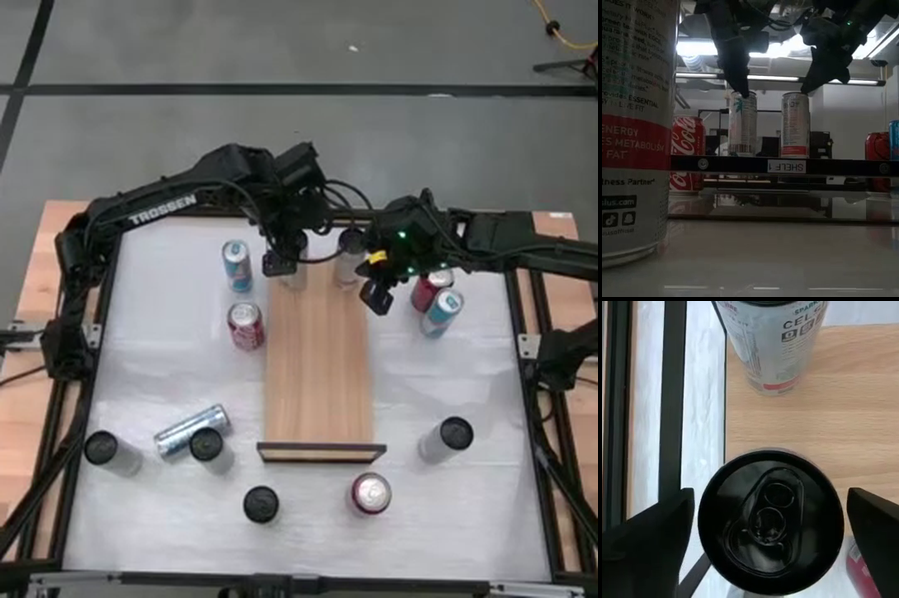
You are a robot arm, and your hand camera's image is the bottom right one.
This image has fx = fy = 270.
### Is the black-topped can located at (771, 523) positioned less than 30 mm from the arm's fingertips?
yes

